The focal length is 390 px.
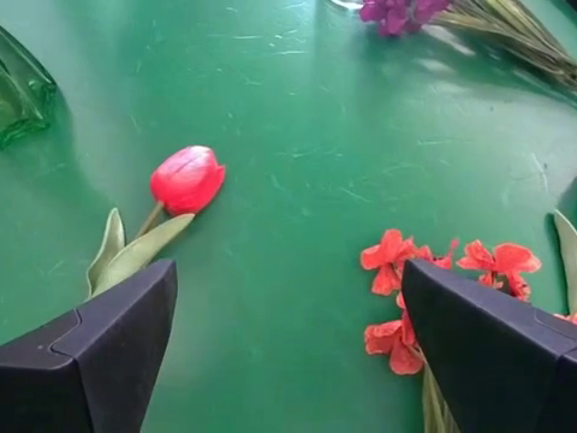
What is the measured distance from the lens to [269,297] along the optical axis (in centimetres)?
21.9

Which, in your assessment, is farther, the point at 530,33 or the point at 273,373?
the point at 530,33

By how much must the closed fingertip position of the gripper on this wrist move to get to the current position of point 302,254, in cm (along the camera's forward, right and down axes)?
(12.1, 0.5, 0.5)

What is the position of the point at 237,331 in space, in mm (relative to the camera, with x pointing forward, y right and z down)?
(210, -28, 62)

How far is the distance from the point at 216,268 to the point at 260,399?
73mm

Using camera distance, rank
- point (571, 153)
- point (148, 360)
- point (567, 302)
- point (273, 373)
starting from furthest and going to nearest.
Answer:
1. point (571, 153)
2. point (567, 302)
3. point (273, 373)
4. point (148, 360)

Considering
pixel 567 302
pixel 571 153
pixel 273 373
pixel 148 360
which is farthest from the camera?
pixel 571 153

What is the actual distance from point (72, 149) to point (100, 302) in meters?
0.20

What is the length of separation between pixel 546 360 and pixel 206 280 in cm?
17.8

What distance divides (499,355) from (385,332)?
14.4cm

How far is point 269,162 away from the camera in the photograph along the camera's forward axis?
0.25 m

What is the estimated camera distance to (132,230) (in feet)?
0.73

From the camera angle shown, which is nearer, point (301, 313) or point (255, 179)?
point (301, 313)

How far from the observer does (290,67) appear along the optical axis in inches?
11.19

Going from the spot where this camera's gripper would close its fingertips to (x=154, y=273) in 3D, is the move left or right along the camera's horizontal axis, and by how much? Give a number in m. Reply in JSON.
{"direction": "left", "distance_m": 0.035}

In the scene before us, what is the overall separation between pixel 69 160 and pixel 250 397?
179 millimetres

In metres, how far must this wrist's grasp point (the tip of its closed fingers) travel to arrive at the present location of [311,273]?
0.12

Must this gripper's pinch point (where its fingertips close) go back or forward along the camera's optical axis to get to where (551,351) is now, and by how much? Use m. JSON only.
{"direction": "back", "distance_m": 0.047}

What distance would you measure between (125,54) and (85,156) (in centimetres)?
8.7

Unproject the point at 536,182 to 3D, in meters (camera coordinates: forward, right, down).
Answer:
(0.271, 0.167, -0.023)

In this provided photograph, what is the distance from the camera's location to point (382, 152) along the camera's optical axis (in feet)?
0.87

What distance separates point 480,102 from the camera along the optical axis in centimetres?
29.2

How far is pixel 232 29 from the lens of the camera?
0.29 metres

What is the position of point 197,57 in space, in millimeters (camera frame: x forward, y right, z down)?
(279, -67, -116)

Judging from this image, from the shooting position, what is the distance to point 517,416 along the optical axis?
0.07 metres

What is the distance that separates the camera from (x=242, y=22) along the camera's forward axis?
0.30 meters

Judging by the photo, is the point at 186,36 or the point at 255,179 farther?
the point at 186,36
